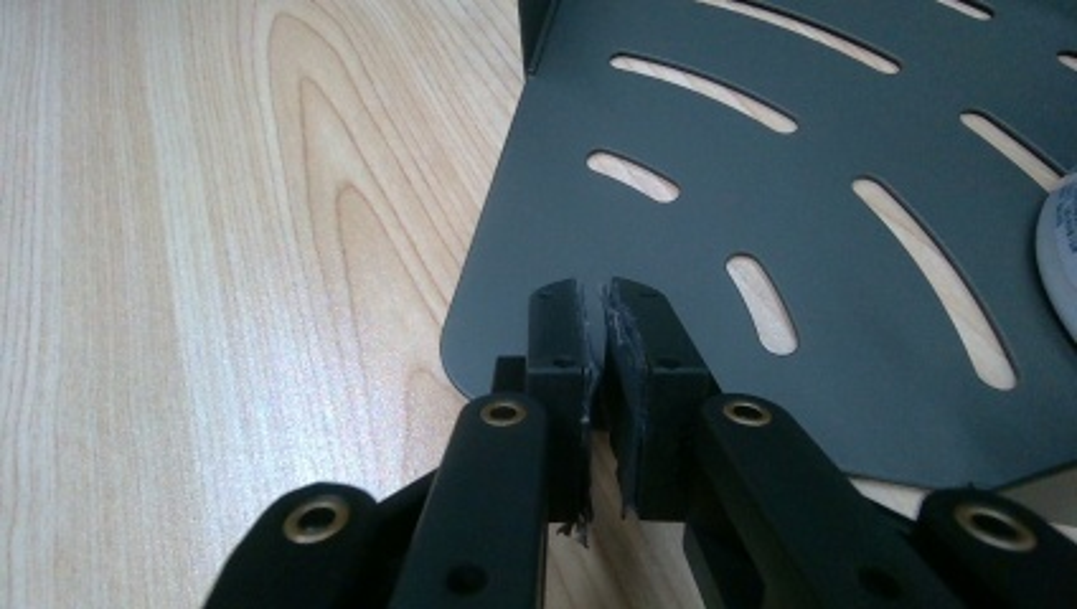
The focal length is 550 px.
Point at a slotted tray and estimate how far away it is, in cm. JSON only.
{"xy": [877, 384], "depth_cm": 10.9}
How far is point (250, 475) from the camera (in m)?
0.107
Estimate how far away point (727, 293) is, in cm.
12.1
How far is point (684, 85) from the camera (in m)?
0.156
